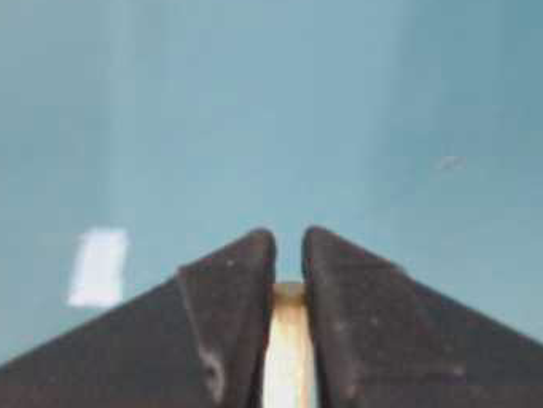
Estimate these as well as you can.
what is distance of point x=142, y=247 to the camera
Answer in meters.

0.241 m

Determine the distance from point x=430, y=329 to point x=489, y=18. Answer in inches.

6.0 in

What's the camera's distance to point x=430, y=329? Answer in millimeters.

99 mm

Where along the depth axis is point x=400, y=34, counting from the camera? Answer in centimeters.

23.8 cm

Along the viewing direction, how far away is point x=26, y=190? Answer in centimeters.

23.8 cm

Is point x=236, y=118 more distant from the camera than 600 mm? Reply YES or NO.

NO

